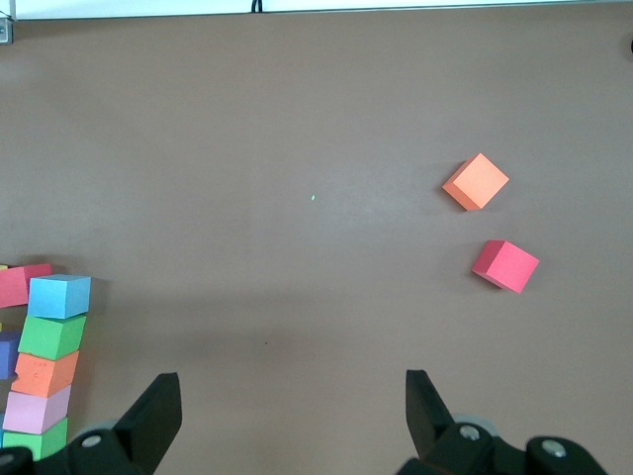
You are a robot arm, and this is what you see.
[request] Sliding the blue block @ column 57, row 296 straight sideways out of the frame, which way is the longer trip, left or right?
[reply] Right.
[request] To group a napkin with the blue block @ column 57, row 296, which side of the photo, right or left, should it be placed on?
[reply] Left.
